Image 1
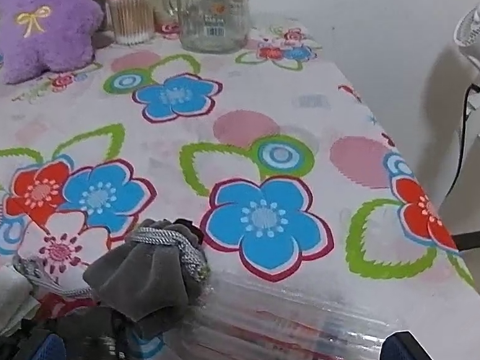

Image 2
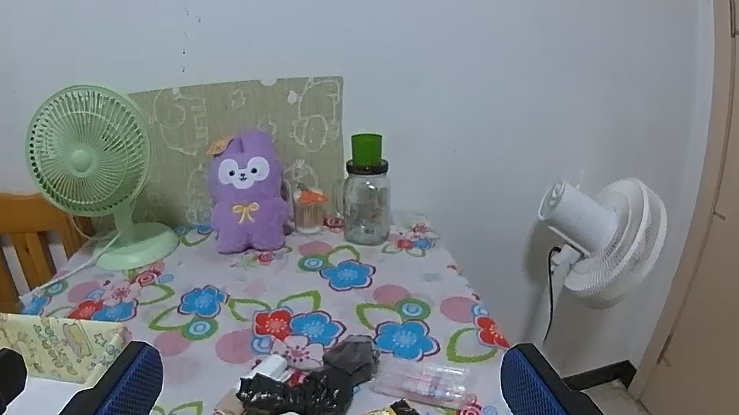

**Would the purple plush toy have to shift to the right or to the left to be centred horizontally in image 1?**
right

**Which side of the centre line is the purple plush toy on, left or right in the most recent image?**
left

